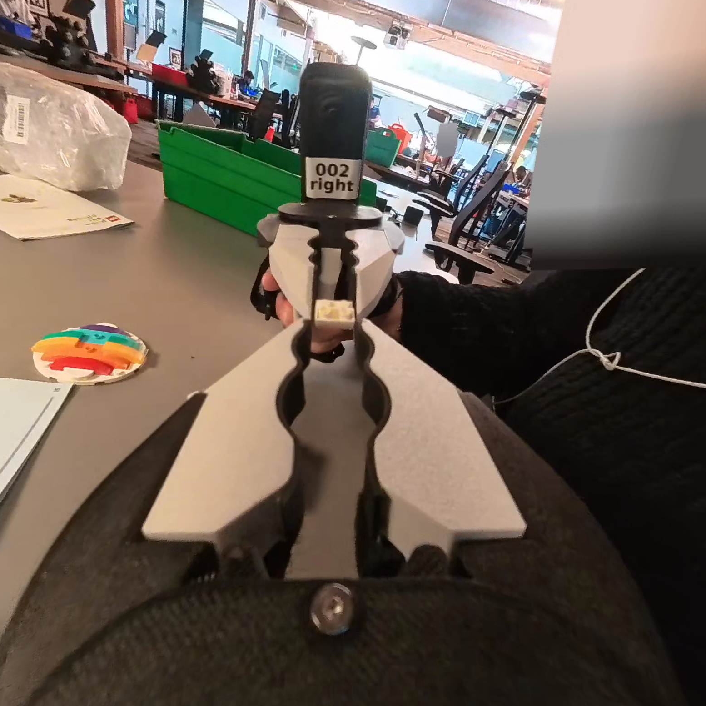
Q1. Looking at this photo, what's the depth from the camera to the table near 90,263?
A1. 34 cm

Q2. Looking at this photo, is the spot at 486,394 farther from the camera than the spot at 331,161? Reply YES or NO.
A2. YES

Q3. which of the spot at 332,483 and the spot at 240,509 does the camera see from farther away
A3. the spot at 332,483

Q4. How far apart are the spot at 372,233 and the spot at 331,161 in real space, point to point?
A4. 7 cm

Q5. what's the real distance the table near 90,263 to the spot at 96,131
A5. 22 cm

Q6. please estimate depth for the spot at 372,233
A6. 23 cm

